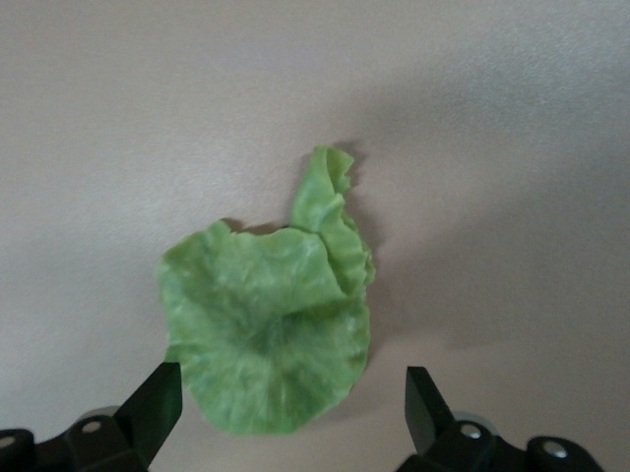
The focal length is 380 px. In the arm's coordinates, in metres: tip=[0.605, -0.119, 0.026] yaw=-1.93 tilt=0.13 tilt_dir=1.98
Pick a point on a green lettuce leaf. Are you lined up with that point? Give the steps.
Green lettuce leaf: at (270, 334)
Going straight down, the gripper lands at: (300, 363)
Offset right in the image ≈ -0.014 m
Offset up in the image ≈ 0.015 m
Image right, in the arm's axes = (cos(yaw), sin(yaw)) = (cos(-1.93), sin(-1.93)) = (-0.352, -0.936)
Image up, in the arm's axes = (-sin(yaw), cos(yaw)) = (0.936, -0.352)
Move = offset right × image right + offset up × image up = -0.014 × (-0.352, -0.936) + 0.015 × (0.936, -0.352) = (0.019, 0.008) m
Target = tip + move = (0.605, -0.119) + (0.019, 0.008) = (0.624, -0.111) m
Distance to move = √(0.019² + 0.008²) = 0.021 m
Lined up (within 0.02 m)? 0.021 ≥ 0.02, so no
